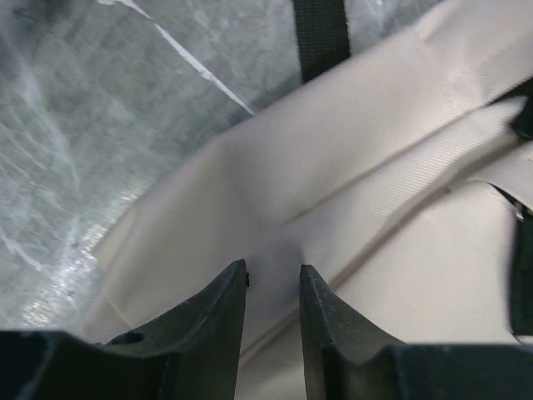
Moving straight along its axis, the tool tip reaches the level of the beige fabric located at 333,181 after 32 millimetres.
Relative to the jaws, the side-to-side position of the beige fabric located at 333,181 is 24 millimetres to the right.
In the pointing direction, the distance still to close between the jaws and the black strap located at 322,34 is 102 millimetres.
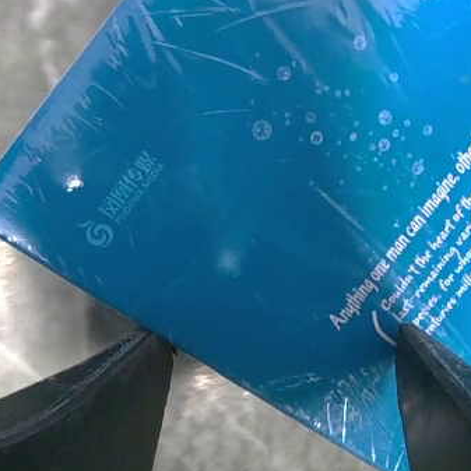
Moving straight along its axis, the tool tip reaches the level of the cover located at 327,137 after 27 millimetres.
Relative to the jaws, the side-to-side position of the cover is 11 millimetres to the right.
